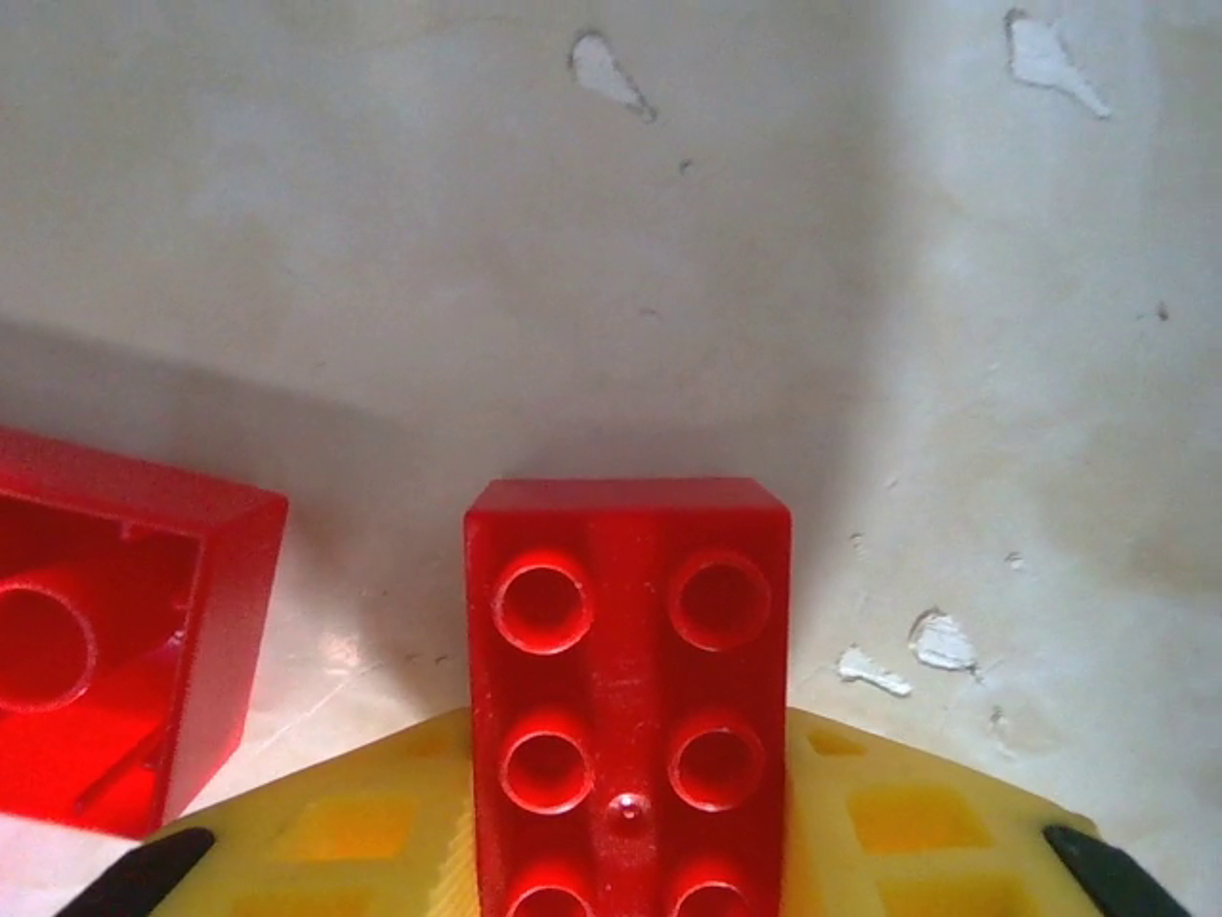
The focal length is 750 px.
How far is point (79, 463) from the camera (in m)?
0.078
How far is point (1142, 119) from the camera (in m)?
0.089
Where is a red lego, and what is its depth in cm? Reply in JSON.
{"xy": [631, 600], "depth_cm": 7.2}
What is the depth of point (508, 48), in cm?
8.5
